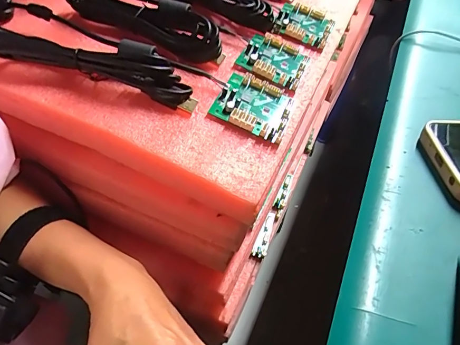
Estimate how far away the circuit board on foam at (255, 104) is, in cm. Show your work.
Edge pixels: (220, 92), (287, 122)
Actual size ≈ 5.8 cm
Size in the image = √((287 - 220)² + (122 - 92)²) = 73 px
Focal length ≈ 380 px
Depth = focal length × actual size / size in the image = 380 × 5.8 / 73 = 30.2 cm
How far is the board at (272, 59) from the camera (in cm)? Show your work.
Edge pixels: (246, 45), (303, 74)
Actual size ≈ 5.8 cm
Size in the image = √((303 - 246)² + (74 - 45)²) = 64 px
Depth = focal length × actual size / size in the image = 380 × 5.8 / 64 = 34.4 cm
